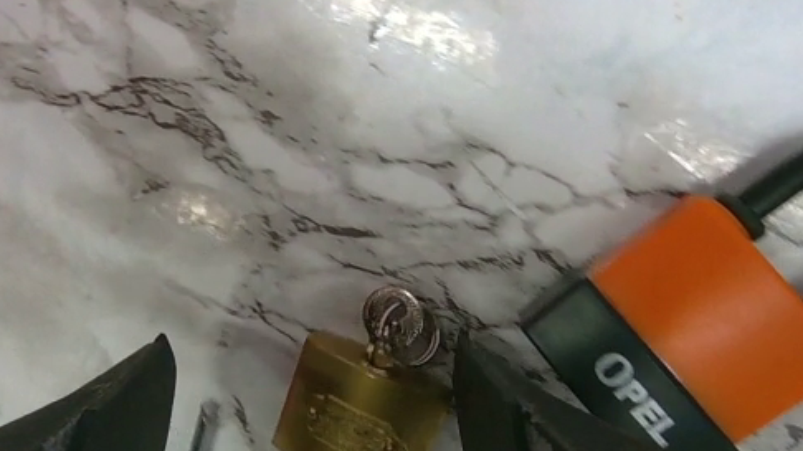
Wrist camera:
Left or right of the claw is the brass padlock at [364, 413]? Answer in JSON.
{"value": "right"}
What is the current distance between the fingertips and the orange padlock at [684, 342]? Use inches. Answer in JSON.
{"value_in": 3}
